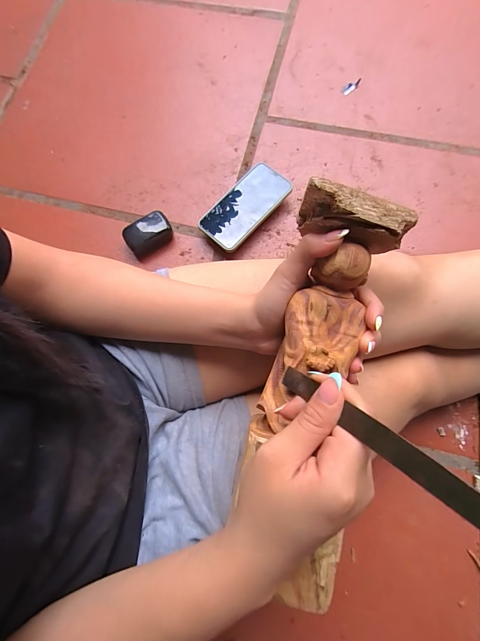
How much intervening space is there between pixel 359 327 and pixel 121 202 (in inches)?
19.13

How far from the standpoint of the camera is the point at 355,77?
0.592m

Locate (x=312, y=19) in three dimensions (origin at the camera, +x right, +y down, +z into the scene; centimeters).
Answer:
(14.9, -61.9, 63.7)

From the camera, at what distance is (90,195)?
1.835ft

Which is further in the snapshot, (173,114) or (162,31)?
(162,31)

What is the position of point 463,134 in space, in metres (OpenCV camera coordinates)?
(0.412, -0.342, 0.566)

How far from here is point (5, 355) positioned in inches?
7.47

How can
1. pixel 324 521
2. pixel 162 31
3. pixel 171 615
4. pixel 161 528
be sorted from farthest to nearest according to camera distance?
pixel 162 31 > pixel 161 528 > pixel 171 615 > pixel 324 521

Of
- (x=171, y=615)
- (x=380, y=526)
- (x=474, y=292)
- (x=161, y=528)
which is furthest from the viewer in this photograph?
(x=380, y=526)

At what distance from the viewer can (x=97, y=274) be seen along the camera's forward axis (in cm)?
29.6

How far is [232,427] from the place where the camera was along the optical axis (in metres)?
0.326

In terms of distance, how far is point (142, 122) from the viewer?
597 mm

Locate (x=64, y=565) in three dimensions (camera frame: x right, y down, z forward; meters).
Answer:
(-0.137, 0.191, 0.240)

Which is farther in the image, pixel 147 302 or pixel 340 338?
pixel 147 302

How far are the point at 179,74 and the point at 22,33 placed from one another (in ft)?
1.261

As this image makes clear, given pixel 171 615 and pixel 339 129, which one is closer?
pixel 171 615

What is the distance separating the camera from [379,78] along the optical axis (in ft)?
1.943

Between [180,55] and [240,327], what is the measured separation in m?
0.670

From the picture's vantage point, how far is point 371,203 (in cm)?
21.4

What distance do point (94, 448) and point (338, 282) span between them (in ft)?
0.831

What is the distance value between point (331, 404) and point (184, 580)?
144 mm

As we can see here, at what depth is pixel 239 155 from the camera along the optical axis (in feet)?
1.844

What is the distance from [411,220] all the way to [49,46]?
0.862 m
